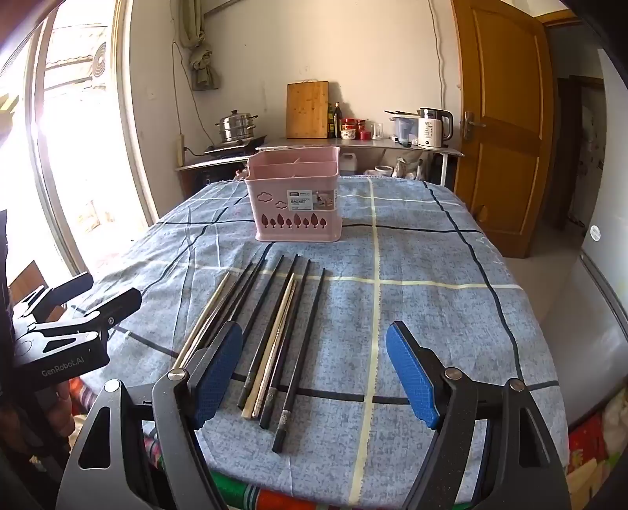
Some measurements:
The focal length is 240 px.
Question: For this image, determine the depth of the surface at (x=165, y=150).
Answer: about 1.287 metres

Question: Give me the direct distance from the surface at (x=336, y=351) to the surface at (x=168, y=215).
Answer: about 0.584 metres

Question: Could you estimate how far the surface at (x=336, y=351) is from the camera?
Answer: about 0.221 metres

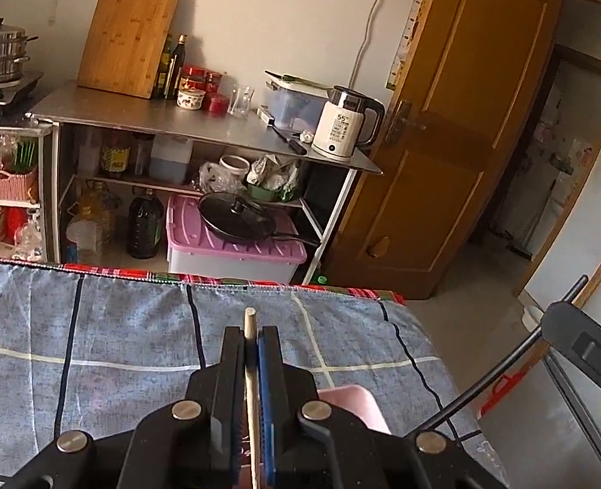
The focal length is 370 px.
Question: For this image, determine the depth of the surface at (x=420, y=28).
Answer: about 1.160 metres

Question: Give me the direct distance from the surface at (x=82, y=70) to the surface at (x=111, y=302).
Answer: about 1.154 metres

Question: Could you estimate how far the surface at (x=295, y=50) is from the camera?
Answer: about 1.410 metres

